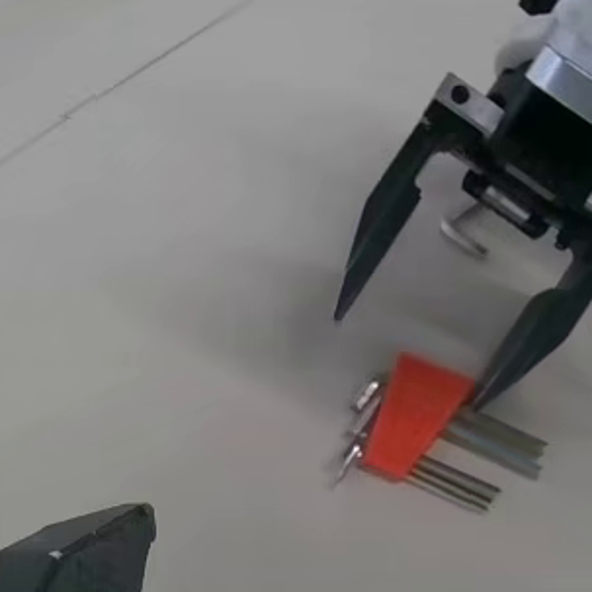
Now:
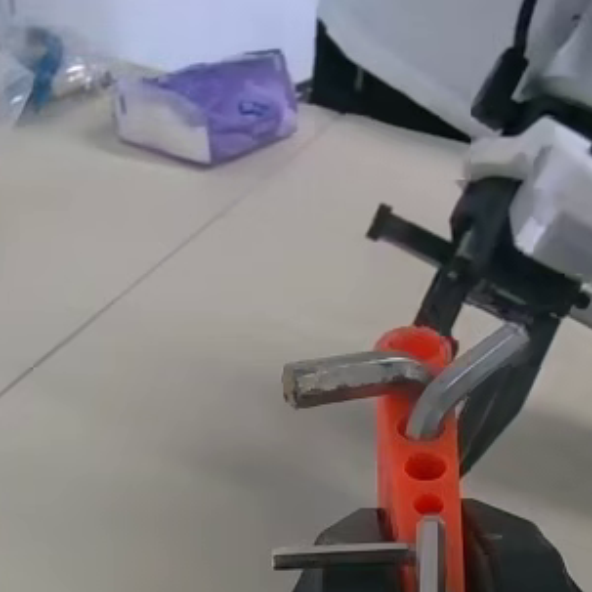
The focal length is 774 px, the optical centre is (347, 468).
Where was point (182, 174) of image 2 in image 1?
out of view
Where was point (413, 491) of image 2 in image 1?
moved
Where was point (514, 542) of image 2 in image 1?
on the gripper
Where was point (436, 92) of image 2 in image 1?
out of view
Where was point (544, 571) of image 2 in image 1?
on the gripper
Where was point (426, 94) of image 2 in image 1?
out of view
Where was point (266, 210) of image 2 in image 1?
out of view
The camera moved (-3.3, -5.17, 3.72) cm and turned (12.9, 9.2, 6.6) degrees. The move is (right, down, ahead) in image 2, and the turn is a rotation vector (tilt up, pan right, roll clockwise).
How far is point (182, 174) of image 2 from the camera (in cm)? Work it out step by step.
Same point in image 1: out of view, so can't triangulate
Depth by eye ≈ 56.7 cm
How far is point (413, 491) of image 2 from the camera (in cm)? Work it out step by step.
Same point in image 1: it moved, so can't triangulate
Depth by eye ≈ 8.2 cm
